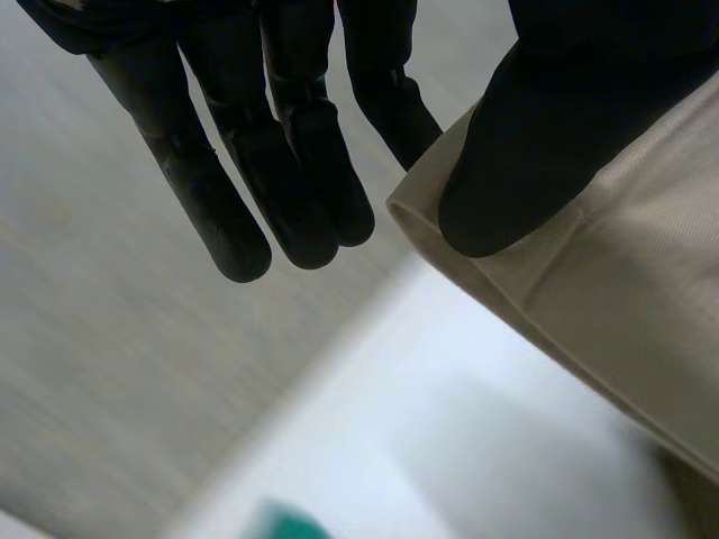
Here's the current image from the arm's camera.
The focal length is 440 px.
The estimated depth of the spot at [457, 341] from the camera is 471 mm.
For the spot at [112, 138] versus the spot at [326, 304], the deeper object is the spot at [326, 304].
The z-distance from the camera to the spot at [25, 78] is 515 mm.
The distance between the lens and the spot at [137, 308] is 578 mm.
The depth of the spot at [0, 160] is 516 mm.
